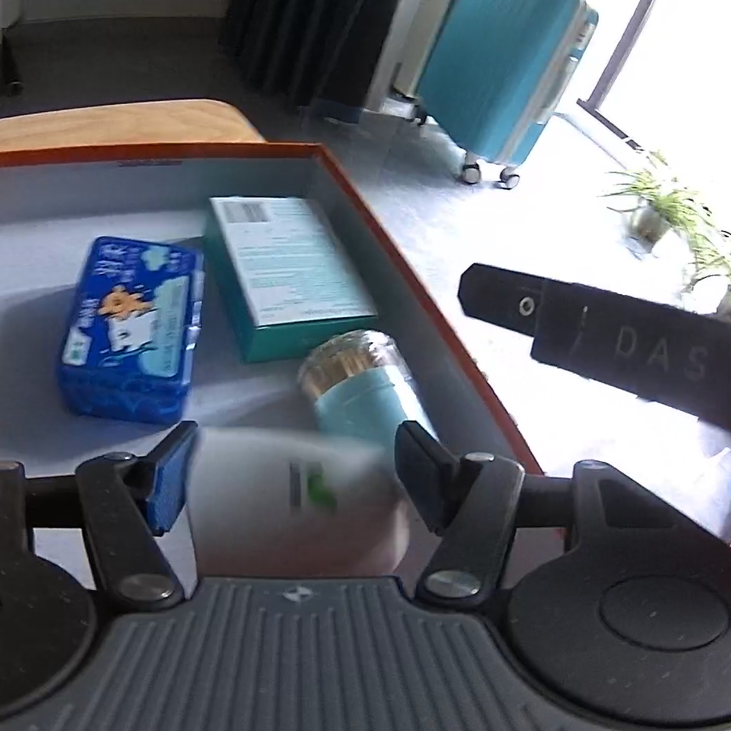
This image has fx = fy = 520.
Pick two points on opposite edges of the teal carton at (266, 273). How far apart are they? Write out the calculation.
Physical size ≈ 6.9 cm
Endpoints: (221, 290), (341, 247)
Size in the image = sqrt((341 - 221)^2 + (290 - 247)^2) = 127 px
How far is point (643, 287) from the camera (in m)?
1.28
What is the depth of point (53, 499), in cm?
8.6
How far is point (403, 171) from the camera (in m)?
1.23
